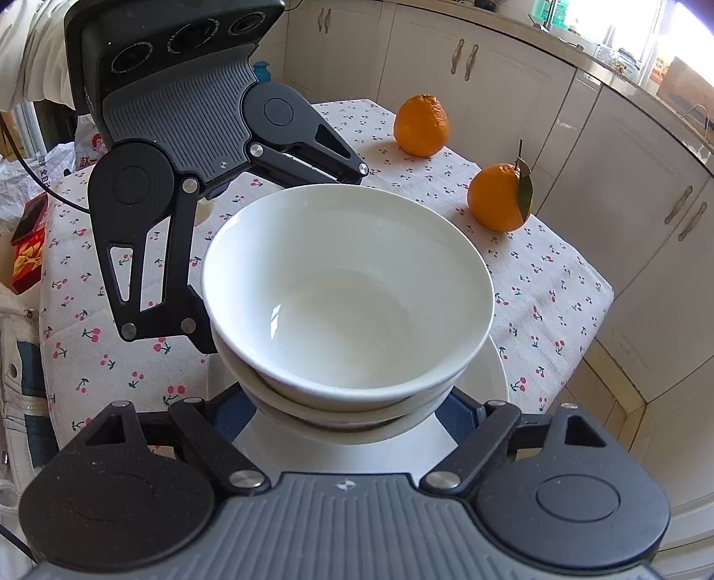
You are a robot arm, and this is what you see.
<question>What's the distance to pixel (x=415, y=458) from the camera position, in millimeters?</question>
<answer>Pixel (x=415, y=458) sits about 175mm away.</answer>
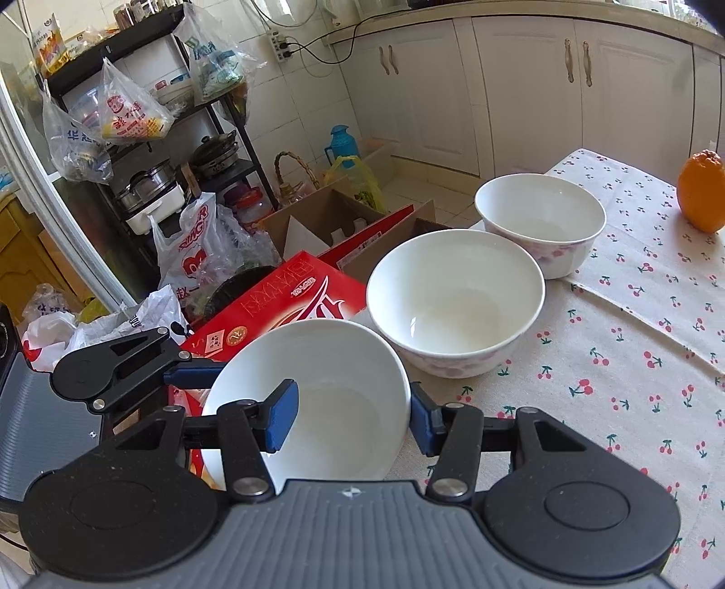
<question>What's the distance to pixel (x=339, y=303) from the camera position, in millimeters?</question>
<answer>Pixel (x=339, y=303) sits about 489mm away.</answer>
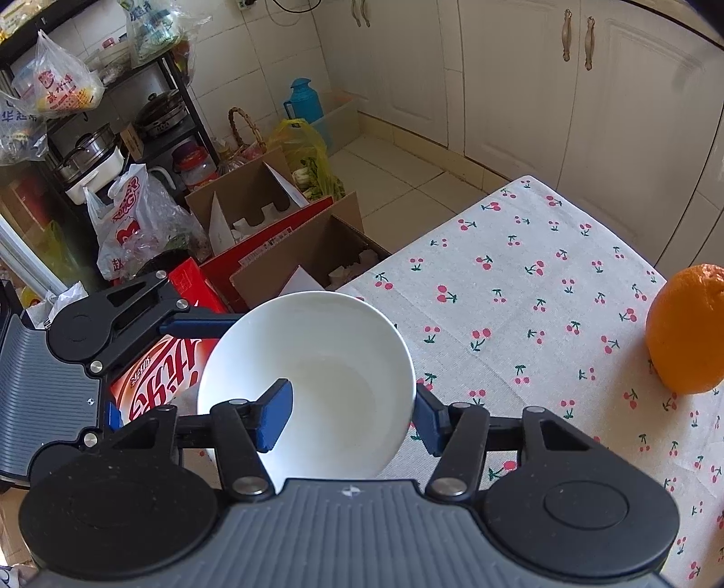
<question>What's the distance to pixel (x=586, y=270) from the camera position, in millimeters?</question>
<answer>Pixel (x=586, y=270) sits about 218mm away.</answer>
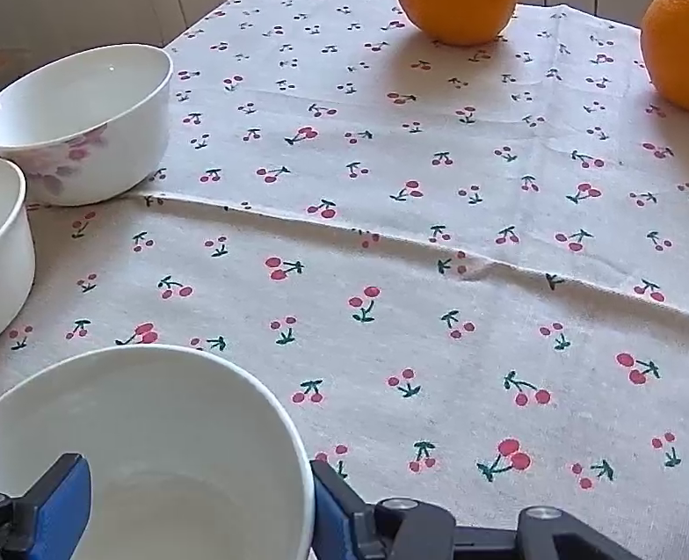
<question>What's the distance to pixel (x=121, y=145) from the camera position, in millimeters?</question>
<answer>Pixel (x=121, y=145) sits about 288mm away.</answer>
